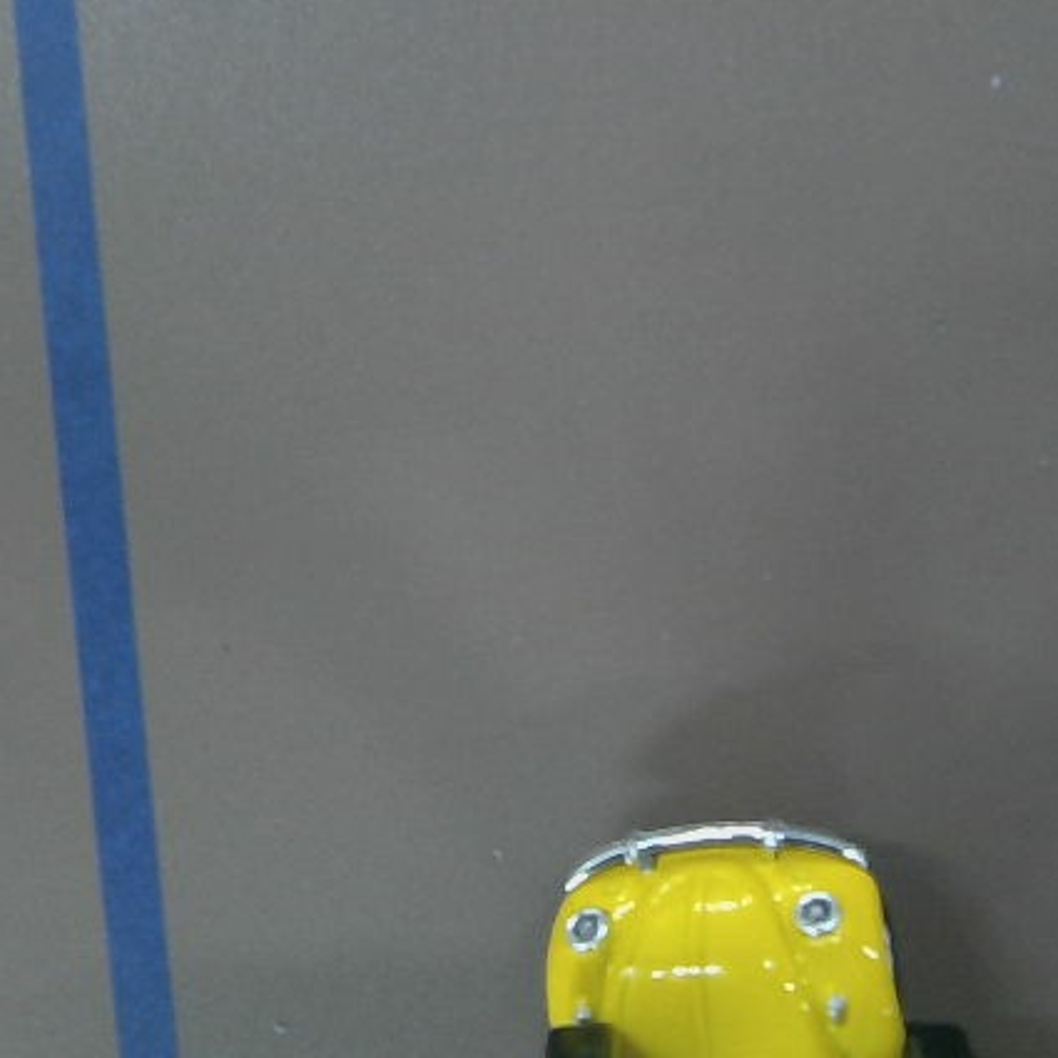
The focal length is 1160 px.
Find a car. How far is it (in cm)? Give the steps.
Position in the image: (718, 939)
Edges: (551, 939), (889, 939)
Apparent span = 889 − 551 = 338 px
True span ≈ 4.3 cm
Distance = focal length × true span / apparent span = 1160 × 4.3 / 338 = 14.8 cm
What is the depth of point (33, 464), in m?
0.18
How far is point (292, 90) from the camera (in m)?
0.17
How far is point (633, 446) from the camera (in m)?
0.17
